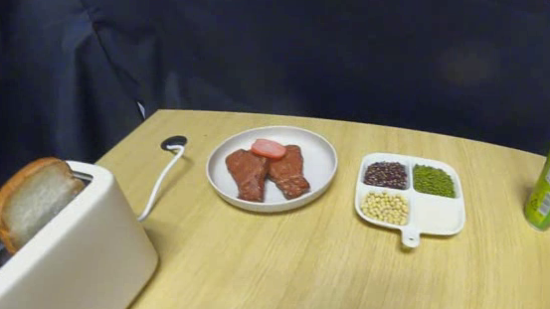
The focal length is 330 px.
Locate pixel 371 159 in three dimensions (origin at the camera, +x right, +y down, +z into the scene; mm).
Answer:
(156, 5, 509)

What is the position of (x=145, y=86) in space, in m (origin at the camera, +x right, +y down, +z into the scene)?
(-0.413, -0.269, 1.006)

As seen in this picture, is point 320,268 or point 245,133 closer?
point 320,268

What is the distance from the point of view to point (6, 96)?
0.673 metres

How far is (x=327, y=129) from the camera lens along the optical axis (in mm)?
633

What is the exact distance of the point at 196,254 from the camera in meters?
0.389

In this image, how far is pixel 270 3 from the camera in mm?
664

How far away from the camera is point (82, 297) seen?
24.0 centimetres

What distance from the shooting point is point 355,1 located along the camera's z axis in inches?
22.67

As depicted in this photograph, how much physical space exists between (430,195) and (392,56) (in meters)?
0.343

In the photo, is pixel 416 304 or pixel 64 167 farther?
pixel 416 304

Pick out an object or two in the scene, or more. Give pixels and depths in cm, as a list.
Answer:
- tabletop (320, 290): 33.0 cm
- toaster (52, 261): 20.7 cm

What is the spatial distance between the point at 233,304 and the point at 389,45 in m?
0.594

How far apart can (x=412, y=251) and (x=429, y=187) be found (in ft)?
0.415

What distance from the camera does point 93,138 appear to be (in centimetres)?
94.3

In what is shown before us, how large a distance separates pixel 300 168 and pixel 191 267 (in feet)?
0.762

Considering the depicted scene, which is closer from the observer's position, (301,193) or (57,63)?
(301,193)

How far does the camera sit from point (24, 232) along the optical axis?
202mm
